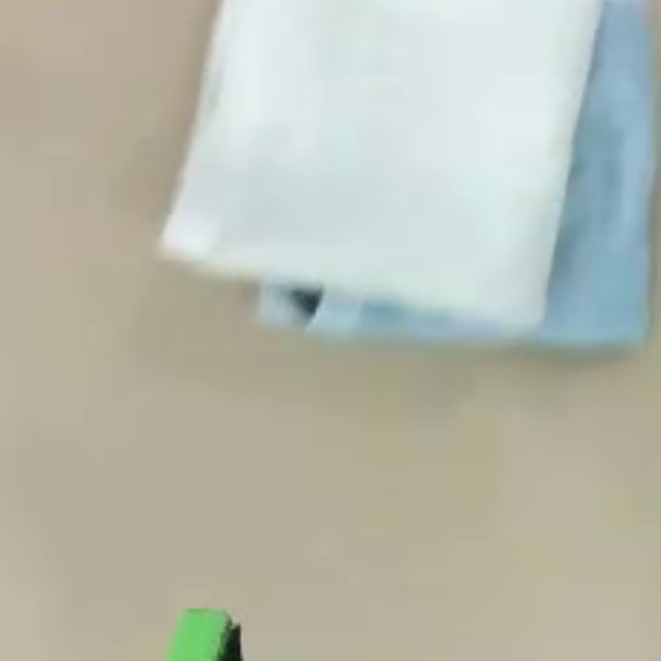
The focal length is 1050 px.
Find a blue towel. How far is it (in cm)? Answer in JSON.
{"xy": [592, 297], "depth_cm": 47.8}
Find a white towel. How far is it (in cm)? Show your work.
Position in the image: (392, 76)
Edges: (208, 70), (570, 135)
Apparent size = sqrt((570 - 208)^2 + (135 - 70)^2) = 368 px
True size ≈ 17.1 cm
Distance = focal length * true size / apparent size = 1050 * 17.1 / 368 = 48.8 cm
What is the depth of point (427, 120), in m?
0.462
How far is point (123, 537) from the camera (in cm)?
49.9
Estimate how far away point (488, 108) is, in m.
0.464
